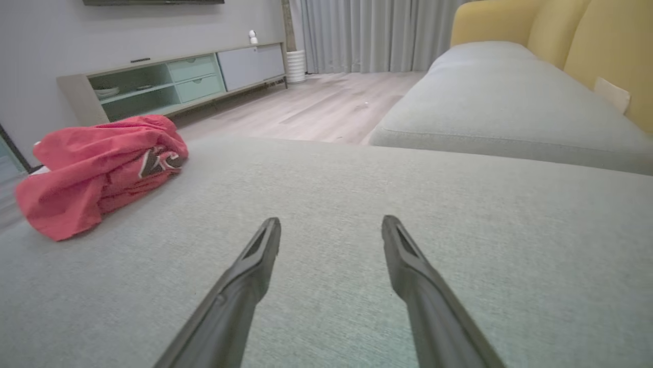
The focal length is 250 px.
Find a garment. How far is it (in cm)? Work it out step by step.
Location: (96, 171)
Endpoints: (73, 127), (121, 207)
Size in the image = sqrt((121 - 73)**2 + (207 - 127)**2) = 93 px
Actual size ~ 11.0 cm
Depth = focal length * actual size / size in the image = 250 * 11.0 / 93 = 29.6 cm
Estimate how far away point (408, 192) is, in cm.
26.7
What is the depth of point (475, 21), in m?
2.170
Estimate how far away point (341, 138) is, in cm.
151.7
